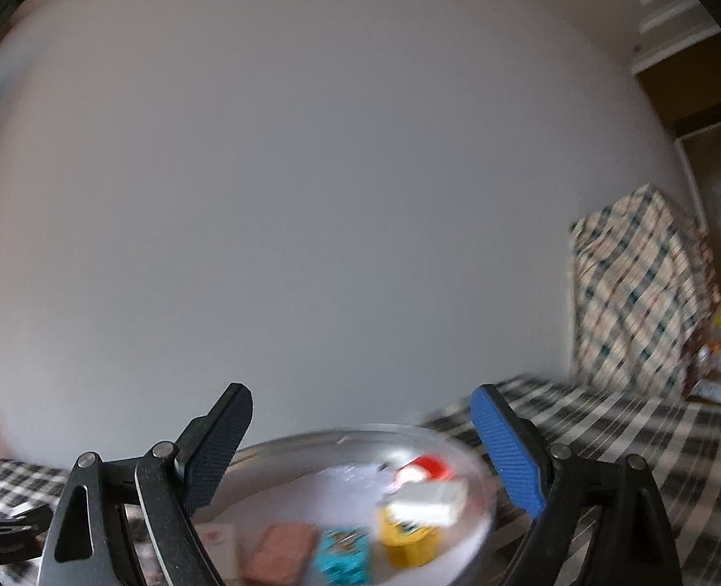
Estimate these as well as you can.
Camera-to-surface at x=354, y=156 range? Roughly is fine. Tell me briefly.
Answer:
It's roughly 46 centimeters from the lens.
Can you measure the surface at x=354, y=156 to the surface at x=339, y=339? Roughly is fine. Tell me briefly.
Answer:
Close to 29 centimeters.
Quick one: depth of the surface at x=304, y=280? Roughly is fine. Tell me briefly.
Answer:
43 centimeters.
So how far away from us is the surface at x=325, y=422 in this picture? Roughly is fine. Tell me briefly.
Answer:
Approximately 42 centimeters.
The surface at x=275, y=533 is how far from the camera? Roughly is fine. Tell me briefly.
Answer:
It's about 19 centimeters away.
For my depth test, please say which of the surface at x=124, y=346 and the surface at x=254, y=544 is the farther object. Tell me briefly.
Answer:
It would be the surface at x=124, y=346.
